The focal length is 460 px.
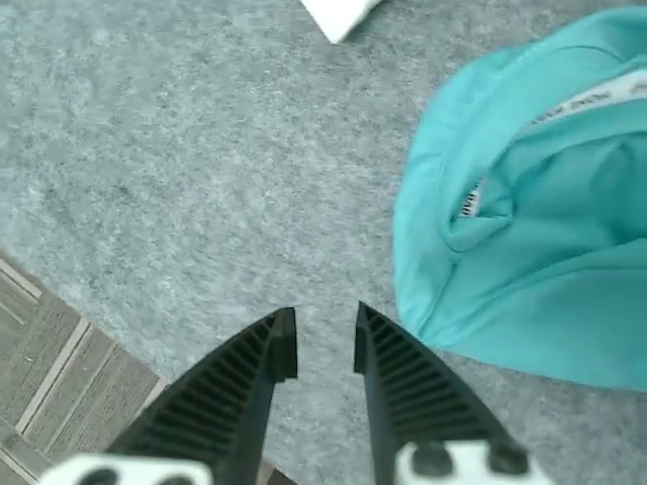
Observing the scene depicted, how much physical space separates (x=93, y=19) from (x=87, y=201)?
0.09 metres

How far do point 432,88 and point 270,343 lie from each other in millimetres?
145

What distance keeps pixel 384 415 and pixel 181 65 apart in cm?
20.2

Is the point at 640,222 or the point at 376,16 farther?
the point at 376,16

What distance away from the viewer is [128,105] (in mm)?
236

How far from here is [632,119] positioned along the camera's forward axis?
0.559ft

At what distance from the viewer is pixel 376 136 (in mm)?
214

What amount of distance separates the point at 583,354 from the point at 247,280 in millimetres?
158

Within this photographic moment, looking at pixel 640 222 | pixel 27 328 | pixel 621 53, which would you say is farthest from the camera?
pixel 27 328

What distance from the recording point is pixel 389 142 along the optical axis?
213 mm

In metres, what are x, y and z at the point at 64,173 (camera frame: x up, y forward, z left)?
(0.038, 0.249, 0.140)

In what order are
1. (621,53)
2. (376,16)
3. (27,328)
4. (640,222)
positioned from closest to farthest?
(621,53), (640,222), (376,16), (27,328)

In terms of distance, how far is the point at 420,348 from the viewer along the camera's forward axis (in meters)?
0.11

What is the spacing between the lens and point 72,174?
0.25 m

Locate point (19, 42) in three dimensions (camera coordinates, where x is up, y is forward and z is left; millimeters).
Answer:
(108, 244, 162)

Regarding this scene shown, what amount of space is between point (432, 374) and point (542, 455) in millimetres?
157

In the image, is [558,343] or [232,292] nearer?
[558,343]

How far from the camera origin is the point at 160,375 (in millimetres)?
254

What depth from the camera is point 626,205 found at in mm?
185

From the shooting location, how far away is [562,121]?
177mm

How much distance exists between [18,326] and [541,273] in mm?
1336

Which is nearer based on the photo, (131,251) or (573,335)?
(573,335)

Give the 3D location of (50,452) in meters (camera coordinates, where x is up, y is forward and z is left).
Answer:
(-0.549, 1.200, 0.715)
